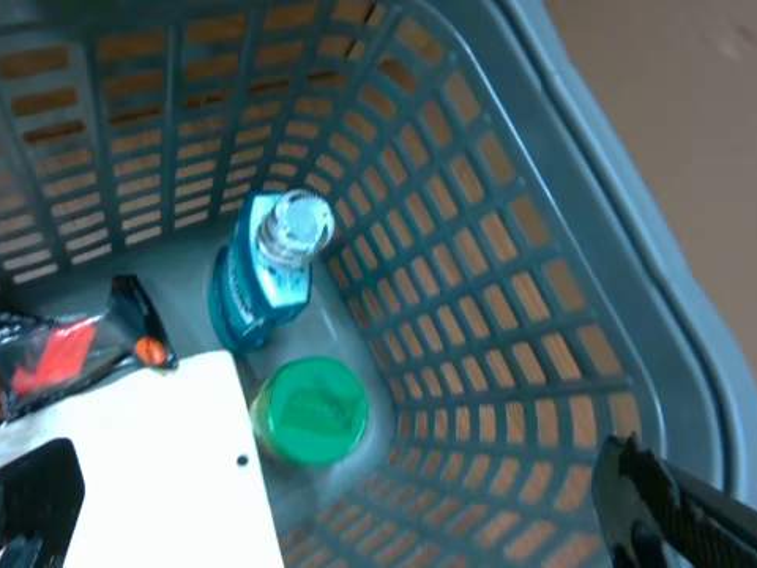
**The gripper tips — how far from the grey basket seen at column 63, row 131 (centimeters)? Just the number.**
20.8

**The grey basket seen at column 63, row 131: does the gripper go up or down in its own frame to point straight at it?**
up

